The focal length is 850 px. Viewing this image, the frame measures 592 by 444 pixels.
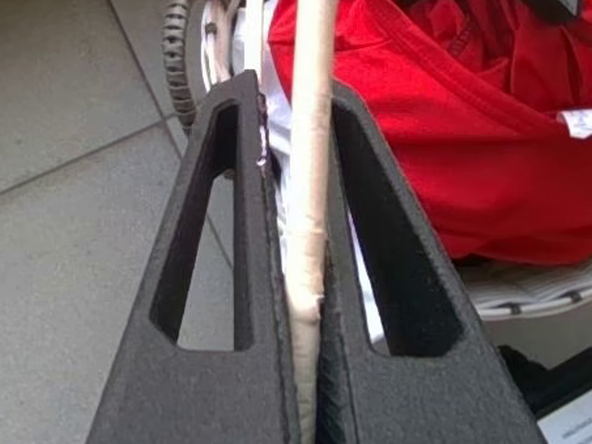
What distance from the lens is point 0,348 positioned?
837 mm

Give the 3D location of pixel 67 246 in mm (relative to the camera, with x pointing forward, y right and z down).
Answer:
(852, -230, 24)

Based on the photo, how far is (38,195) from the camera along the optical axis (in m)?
0.851

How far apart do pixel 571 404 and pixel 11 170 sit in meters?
0.554

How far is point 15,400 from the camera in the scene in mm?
836

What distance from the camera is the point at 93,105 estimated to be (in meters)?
0.864

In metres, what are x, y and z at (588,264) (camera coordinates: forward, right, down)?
(0.572, 0.185, 0.025)

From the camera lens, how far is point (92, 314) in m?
0.851

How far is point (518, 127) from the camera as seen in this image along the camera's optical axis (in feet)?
1.519

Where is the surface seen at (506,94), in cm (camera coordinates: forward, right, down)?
(47.1, 11.3, -7.0)

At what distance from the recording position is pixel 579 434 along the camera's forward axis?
24.87 inches

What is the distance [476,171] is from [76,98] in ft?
1.677

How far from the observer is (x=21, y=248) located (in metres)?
0.846

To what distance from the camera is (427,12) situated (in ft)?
1.612
